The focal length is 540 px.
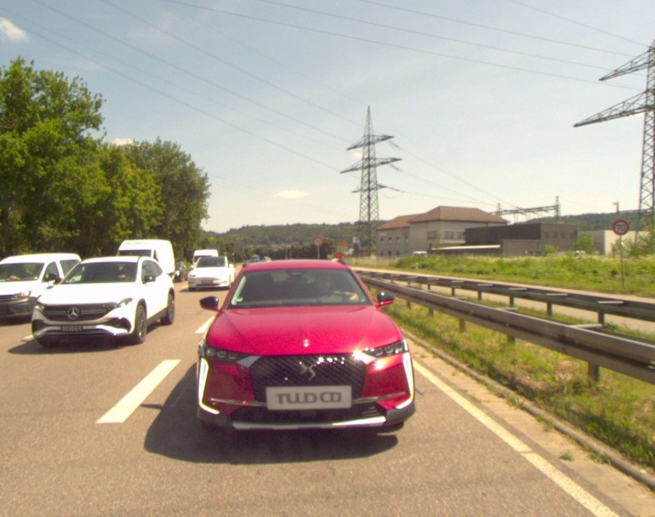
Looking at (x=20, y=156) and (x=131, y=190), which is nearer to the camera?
(x=20, y=156)

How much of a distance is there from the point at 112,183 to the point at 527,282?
87.8 feet

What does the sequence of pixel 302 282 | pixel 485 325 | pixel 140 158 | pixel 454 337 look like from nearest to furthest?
pixel 302 282 → pixel 485 325 → pixel 454 337 → pixel 140 158

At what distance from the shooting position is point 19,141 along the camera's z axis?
21445mm

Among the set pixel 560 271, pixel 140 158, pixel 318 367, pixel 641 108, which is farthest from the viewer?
pixel 641 108

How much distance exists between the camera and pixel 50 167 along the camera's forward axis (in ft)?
73.8

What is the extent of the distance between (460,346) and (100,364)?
19.1 ft

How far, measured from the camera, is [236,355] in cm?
417

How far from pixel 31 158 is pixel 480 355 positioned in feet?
64.3

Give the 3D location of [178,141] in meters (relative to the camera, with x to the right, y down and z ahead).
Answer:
(-15.64, -12.00, 53.90)

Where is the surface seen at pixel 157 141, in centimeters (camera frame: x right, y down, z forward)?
(-1781, -1202, 5372)

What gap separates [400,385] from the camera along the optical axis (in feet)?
14.2

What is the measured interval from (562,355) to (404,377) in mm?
2211

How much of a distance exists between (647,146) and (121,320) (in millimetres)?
62885

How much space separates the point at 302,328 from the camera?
15.8 ft

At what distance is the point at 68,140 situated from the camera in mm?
21788

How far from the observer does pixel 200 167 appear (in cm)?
5575

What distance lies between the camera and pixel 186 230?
220 feet

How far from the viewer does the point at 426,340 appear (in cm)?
947

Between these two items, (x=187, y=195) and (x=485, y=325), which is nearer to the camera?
(x=485, y=325)

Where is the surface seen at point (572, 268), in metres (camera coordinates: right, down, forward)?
(16.06, 0.68, 37.56)

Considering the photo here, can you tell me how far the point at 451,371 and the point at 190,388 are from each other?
4359 millimetres

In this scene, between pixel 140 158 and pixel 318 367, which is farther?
pixel 140 158
